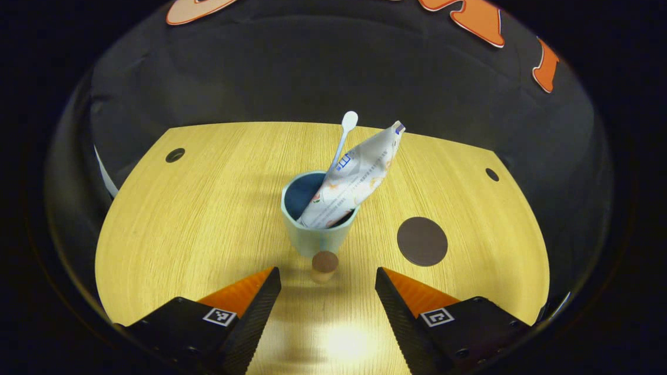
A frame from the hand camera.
### How far back from the lens is the spot at (x=241, y=265), in millimetres? Number only.
208

### Is the spot at (x=402, y=151) less than 200 mm out from the lens?
No.

### How far away does the spot at (x=316, y=116) sit from the point where this was shot, in millimetres? Number only.
441

### Which has more distance from the camera: the spot at (x=337, y=260) or the spot at (x=422, y=114)?
spot at (x=422, y=114)

### Quick check: how far is the spot at (x=261, y=308) from the spot at (x=241, y=265), in millimetres? Number only.
147

